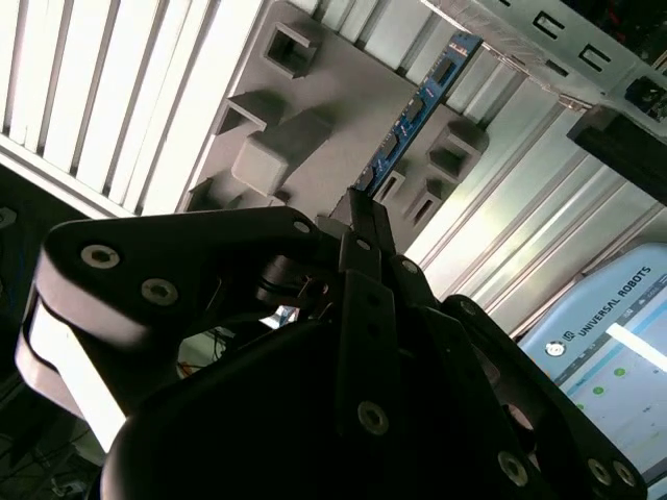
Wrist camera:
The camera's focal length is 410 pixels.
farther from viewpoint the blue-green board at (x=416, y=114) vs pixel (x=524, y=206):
Pixel (x=524, y=206).
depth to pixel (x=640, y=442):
42.1 centimeters.
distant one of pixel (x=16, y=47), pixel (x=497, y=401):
Pixel (x=16, y=47).
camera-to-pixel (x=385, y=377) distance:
7.4 centimeters.
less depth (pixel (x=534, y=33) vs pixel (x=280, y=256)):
Pixel (x=280, y=256).
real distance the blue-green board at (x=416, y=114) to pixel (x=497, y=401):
11.0 centimeters.
